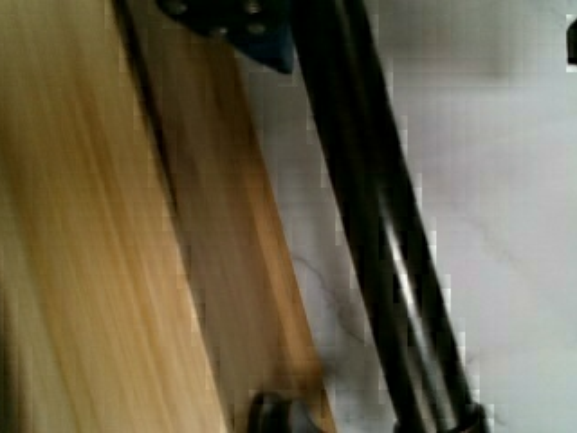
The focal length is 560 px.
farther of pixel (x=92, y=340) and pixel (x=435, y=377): Pixel (x=435, y=377)
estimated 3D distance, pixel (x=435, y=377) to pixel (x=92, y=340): 85 mm
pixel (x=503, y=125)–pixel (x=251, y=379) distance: 146 mm
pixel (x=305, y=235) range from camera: 240 mm
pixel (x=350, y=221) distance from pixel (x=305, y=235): 92 mm
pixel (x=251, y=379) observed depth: 154 mm
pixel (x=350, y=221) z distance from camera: 148 mm
